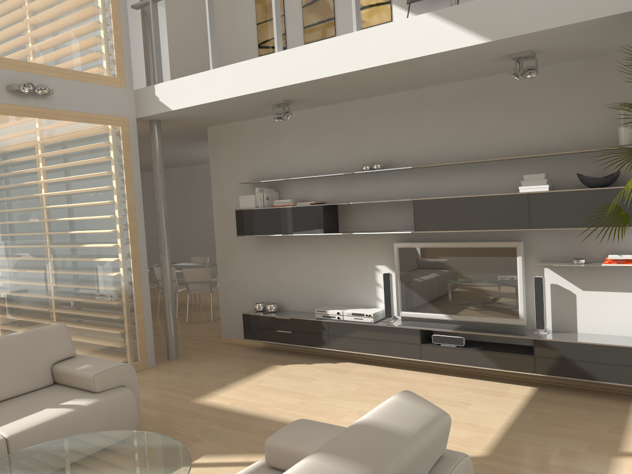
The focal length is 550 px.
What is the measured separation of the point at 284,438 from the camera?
8.50 ft

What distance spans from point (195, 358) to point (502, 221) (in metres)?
3.67

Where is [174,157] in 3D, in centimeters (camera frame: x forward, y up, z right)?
(1022, 149, -265)

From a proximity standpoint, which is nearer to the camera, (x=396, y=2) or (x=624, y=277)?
(x=624, y=277)

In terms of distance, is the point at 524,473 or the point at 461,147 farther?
the point at 461,147

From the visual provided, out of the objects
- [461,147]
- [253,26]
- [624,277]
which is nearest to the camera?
[624,277]

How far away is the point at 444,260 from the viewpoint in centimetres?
511

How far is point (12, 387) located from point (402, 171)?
3.76m

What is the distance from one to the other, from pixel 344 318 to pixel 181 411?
1846 millimetres

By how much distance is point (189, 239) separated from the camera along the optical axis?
41.5ft

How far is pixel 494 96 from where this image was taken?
4.82 meters

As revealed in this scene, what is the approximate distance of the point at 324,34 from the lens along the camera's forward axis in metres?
5.73

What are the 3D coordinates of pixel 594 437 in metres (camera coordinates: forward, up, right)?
(3.66, -1.34, 1.87)

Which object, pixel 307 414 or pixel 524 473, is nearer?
pixel 524 473

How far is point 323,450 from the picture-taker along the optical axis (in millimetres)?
1822

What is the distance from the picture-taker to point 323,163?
589 cm

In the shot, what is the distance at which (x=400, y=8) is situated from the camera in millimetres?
5244

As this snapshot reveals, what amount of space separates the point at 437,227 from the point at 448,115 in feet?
3.47

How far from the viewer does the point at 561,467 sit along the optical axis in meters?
3.29

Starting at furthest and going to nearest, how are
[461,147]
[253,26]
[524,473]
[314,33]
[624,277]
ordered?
[253,26] > [314,33] > [461,147] > [624,277] > [524,473]

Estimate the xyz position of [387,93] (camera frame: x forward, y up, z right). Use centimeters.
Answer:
(534, 140, 70)

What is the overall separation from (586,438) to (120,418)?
10.5 ft

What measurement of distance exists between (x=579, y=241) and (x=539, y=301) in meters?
0.60
